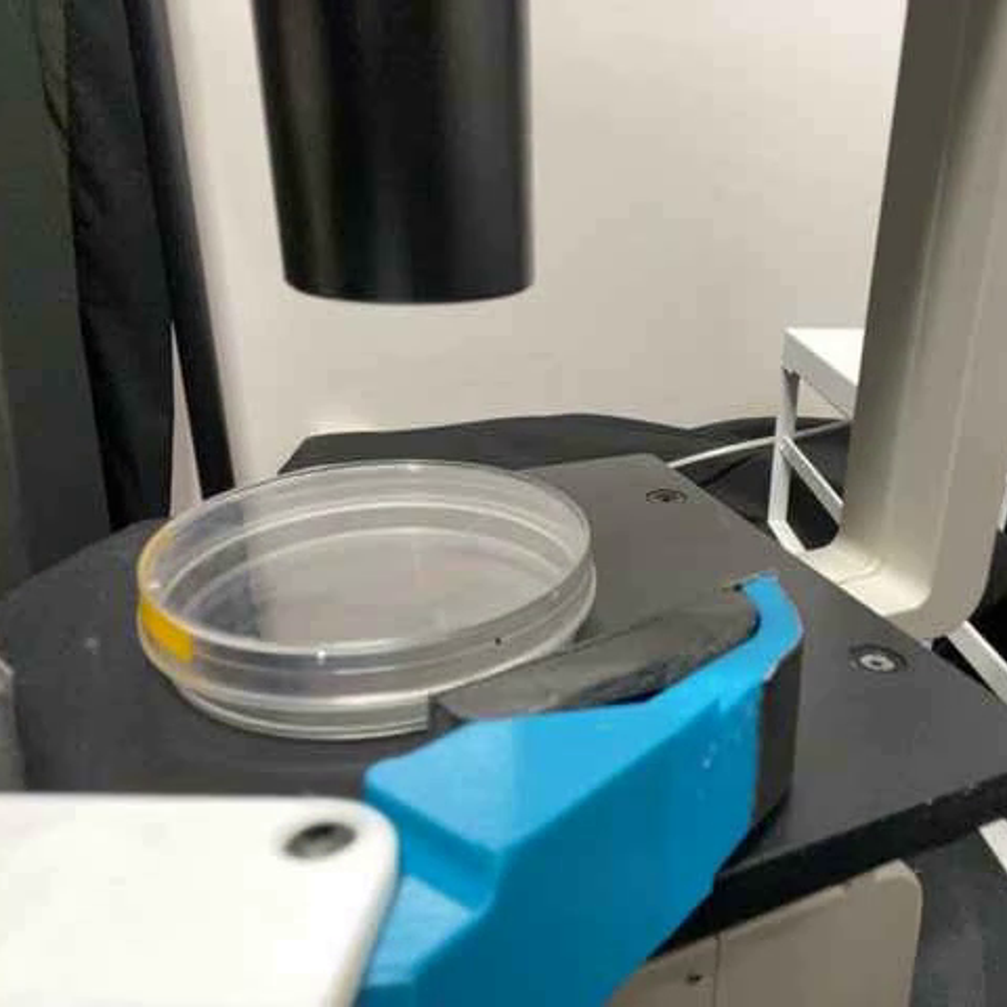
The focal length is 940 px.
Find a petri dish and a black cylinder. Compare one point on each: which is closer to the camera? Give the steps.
Petri dish: pixel (317, 598), depth ≈ 19.0 cm
Black cylinder: pixel (397, 114), depth ≈ 14.8 cm
Comparison: 14.8 < 19.0
Closer: black cylinder
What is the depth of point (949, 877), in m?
0.34
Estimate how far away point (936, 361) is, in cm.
22.7
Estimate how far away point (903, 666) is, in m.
0.20
